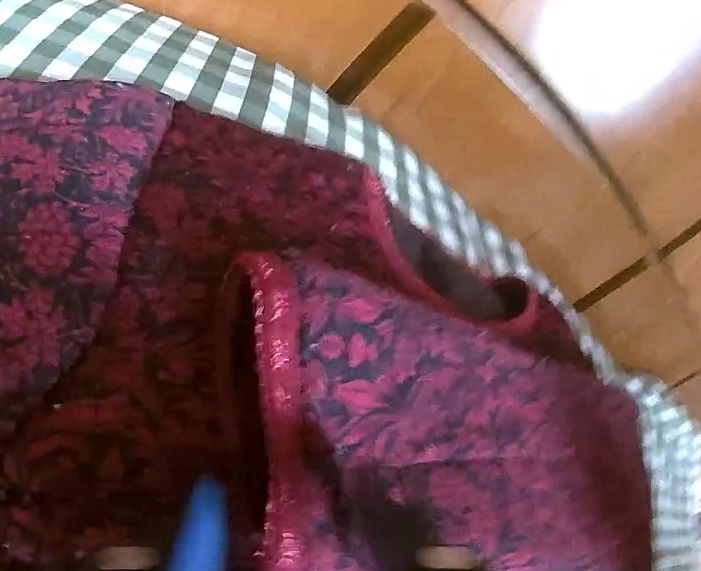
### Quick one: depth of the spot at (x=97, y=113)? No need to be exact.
About 15 cm from the camera.

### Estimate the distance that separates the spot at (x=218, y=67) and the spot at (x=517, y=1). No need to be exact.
22 cm

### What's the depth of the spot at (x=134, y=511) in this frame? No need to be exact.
Somewhere near 10 cm.

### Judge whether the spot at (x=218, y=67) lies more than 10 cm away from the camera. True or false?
true

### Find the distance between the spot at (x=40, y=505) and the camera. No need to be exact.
Estimated at 8 cm.

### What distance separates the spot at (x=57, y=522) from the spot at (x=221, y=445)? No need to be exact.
Approximately 5 cm.

